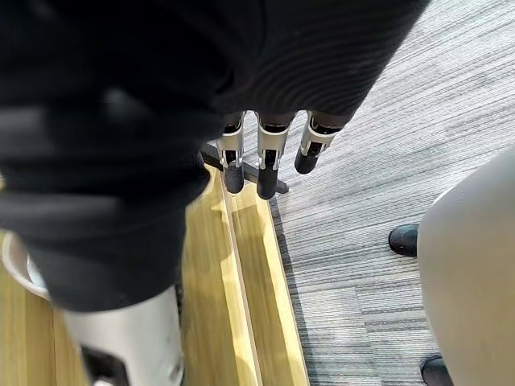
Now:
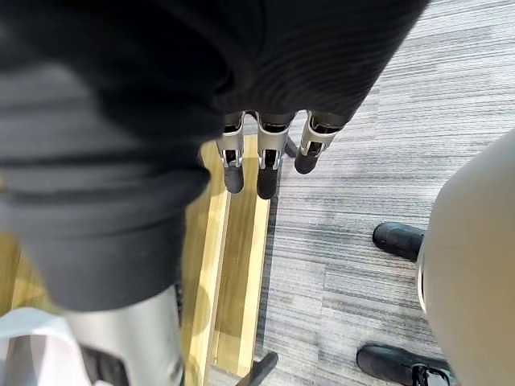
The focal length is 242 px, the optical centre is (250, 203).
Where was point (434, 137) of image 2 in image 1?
[408, 134]
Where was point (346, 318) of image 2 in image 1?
[396, 338]
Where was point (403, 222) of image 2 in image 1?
[413, 222]
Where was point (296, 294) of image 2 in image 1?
[336, 327]
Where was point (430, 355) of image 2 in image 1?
hidden
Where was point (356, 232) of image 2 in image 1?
[371, 246]
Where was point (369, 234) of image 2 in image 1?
[385, 243]
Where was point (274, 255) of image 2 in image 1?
[300, 292]
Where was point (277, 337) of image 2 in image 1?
[333, 379]
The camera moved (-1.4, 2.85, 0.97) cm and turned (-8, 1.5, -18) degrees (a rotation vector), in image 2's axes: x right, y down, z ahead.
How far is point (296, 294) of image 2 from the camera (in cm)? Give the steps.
Match in image 1: (336, 327)
Lens distortion: small
Corrected for the turn = (336, 327) rotated by (8, -1.5, 18) degrees = (289, 304)
Disparity in y = 304 - 294 = 10 px
Pixels from centre = 304 - 203 = 101 px
Depth = (focal length × move down - pixels from centre × move ahead) / disparity = (242 × 2.85 - 101 × 0.97) / 10 = (689.7 - 97.97) / 10 = 591.73 / 10 = 59.2 cm
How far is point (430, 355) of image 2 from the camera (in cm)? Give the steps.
Match in image 1: hidden, so can't triangulate
Estimated depth ≈ 45.6 cm
